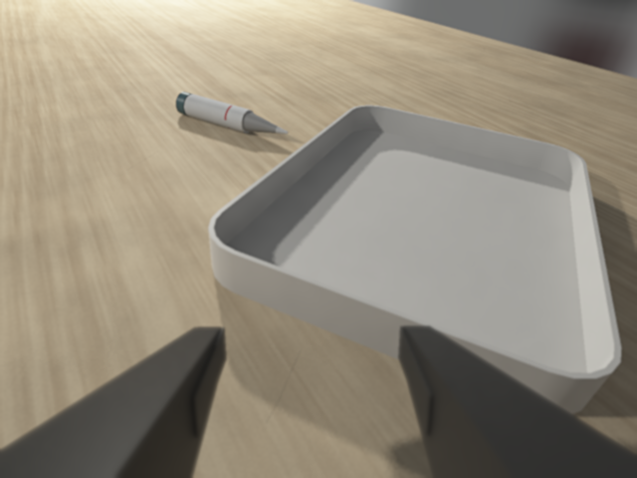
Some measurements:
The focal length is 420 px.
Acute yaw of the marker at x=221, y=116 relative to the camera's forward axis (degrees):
66 degrees
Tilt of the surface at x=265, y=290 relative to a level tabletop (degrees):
90 degrees
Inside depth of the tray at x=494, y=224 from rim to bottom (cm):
2 cm
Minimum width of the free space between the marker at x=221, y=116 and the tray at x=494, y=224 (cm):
3 cm
